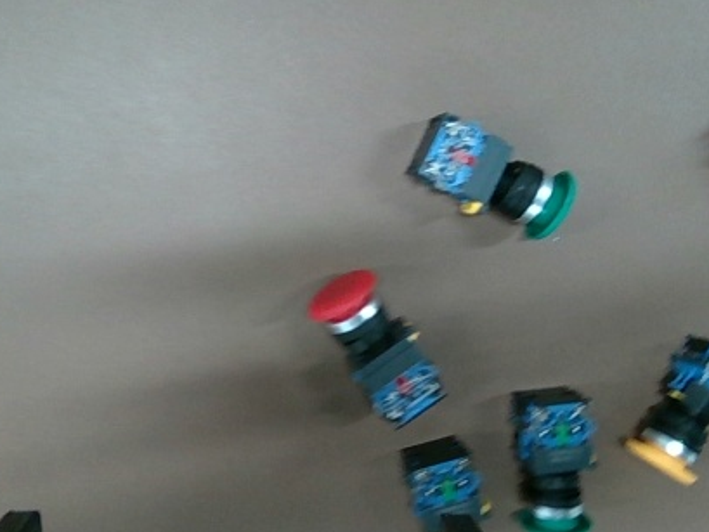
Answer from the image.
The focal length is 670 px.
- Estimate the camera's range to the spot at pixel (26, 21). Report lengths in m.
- ~0.310 m
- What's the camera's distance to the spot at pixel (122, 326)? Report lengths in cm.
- ~33.8 cm
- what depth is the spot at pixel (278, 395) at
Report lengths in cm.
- ~36.1 cm
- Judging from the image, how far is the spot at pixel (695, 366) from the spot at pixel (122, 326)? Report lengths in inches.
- ~12.3 in
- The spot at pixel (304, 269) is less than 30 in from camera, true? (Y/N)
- Y
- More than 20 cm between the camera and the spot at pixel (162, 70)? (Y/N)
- Y
